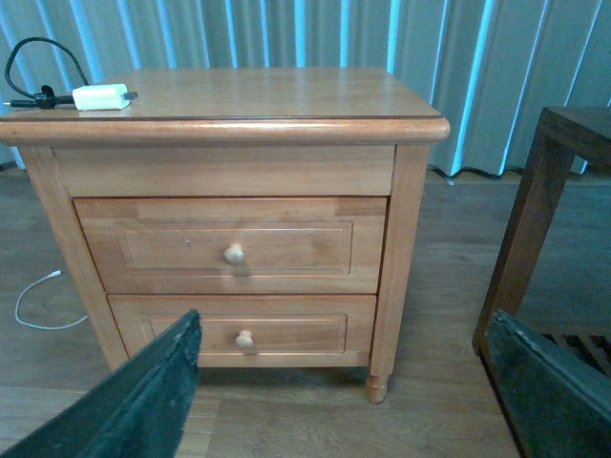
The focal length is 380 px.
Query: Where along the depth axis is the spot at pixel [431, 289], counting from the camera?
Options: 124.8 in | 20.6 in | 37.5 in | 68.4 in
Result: 37.5 in
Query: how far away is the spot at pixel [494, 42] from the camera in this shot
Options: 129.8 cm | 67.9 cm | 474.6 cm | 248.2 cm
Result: 129.8 cm
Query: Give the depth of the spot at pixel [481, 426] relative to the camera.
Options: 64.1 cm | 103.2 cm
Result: 64.1 cm
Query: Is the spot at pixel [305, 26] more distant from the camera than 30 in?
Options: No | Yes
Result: Yes
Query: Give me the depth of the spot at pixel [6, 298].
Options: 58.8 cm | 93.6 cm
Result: 93.6 cm
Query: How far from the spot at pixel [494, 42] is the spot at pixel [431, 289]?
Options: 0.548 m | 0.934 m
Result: 0.934 m
